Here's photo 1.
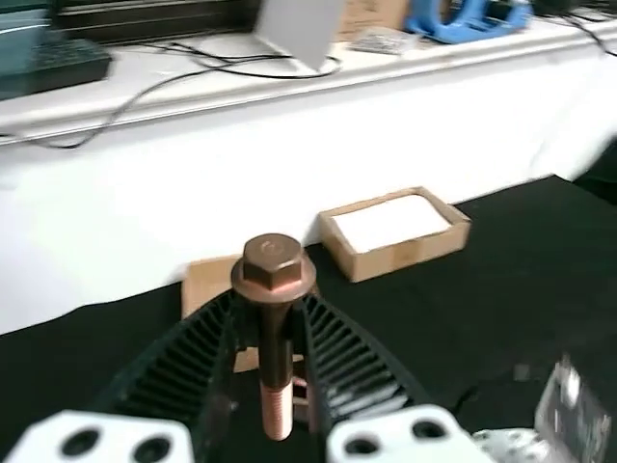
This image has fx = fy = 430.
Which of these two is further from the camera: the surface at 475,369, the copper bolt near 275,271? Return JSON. {"answer": "surface at 475,369"}
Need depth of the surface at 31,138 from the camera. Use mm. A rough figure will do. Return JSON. {"answer_mm": 394}
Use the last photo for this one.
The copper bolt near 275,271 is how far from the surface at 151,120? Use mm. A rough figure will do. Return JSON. {"answer_mm": 401}
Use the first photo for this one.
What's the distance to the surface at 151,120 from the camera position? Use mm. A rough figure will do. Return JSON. {"answer_mm": 456}
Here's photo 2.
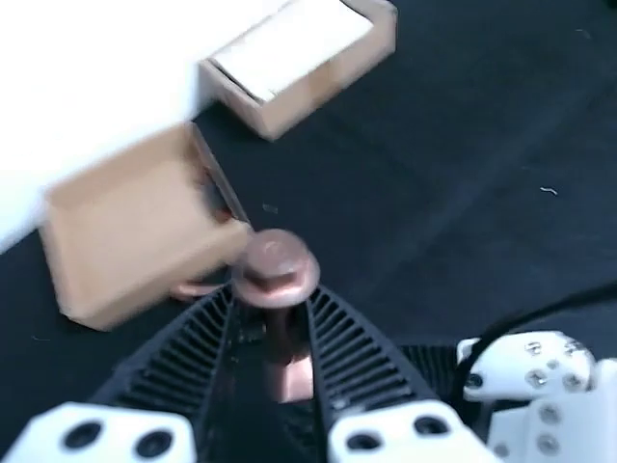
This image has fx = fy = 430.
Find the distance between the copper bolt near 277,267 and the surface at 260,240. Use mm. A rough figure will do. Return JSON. {"answer_mm": 10}
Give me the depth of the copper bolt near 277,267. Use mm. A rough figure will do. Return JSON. {"answer_mm": 111}
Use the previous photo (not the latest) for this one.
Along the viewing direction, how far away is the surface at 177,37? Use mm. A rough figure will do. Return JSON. {"answer_mm": 507}
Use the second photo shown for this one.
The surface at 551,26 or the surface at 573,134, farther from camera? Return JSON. {"answer": "surface at 551,26"}
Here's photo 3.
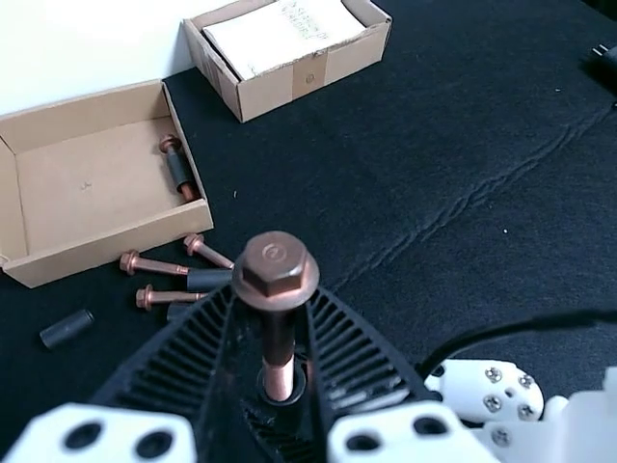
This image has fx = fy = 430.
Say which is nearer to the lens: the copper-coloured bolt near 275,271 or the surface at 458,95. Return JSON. {"answer": "copper-coloured bolt near 275,271"}
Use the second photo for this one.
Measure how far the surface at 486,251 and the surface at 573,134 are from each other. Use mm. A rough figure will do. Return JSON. {"answer_mm": 146}
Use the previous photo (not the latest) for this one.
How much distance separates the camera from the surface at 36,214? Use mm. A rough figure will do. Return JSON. {"answer_mm": 435}
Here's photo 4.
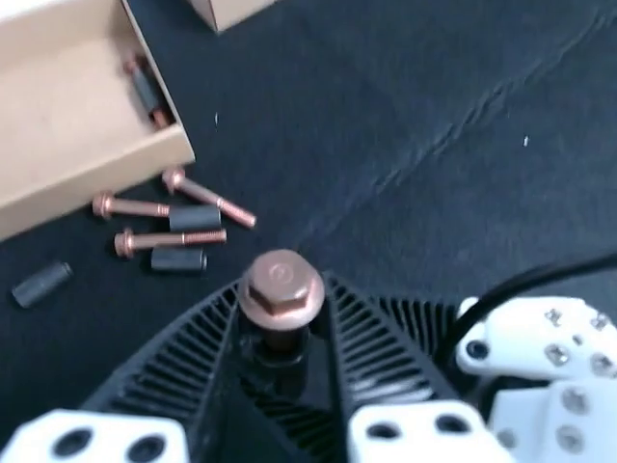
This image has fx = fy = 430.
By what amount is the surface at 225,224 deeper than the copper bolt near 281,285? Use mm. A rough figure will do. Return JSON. {"answer_mm": 200}
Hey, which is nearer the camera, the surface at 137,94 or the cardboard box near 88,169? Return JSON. {"answer": "cardboard box near 88,169"}
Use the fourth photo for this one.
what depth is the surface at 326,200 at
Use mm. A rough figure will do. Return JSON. {"answer_mm": 318}
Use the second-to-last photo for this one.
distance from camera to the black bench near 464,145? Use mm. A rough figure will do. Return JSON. {"answer_mm": 429}
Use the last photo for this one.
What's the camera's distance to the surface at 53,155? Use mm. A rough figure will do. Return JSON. {"answer_mm": 320}
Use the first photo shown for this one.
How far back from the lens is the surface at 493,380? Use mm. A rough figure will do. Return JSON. {"answer_mm": 452}
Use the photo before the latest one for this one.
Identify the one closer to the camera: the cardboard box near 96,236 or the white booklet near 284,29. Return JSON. {"answer": "cardboard box"}
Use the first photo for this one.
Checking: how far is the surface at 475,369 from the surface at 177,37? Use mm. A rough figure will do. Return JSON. {"answer_mm": 498}
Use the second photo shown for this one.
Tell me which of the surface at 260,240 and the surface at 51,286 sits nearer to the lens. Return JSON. {"answer": "surface at 260,240"}
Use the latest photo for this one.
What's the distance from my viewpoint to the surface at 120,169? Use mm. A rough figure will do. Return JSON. {"answer_mm": 291}
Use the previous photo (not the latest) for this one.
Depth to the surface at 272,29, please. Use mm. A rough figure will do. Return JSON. {"answer_mm": 443}
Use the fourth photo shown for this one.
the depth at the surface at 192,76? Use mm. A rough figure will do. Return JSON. {"answer_mm": 361}
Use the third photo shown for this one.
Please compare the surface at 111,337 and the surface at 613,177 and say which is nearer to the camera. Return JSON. {"answer": "surface at 111,337"}
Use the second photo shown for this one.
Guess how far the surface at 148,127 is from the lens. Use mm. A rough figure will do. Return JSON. {"answer_mm": 462}
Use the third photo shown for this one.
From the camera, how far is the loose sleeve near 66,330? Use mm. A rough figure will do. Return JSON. {"answer_mm": 311}
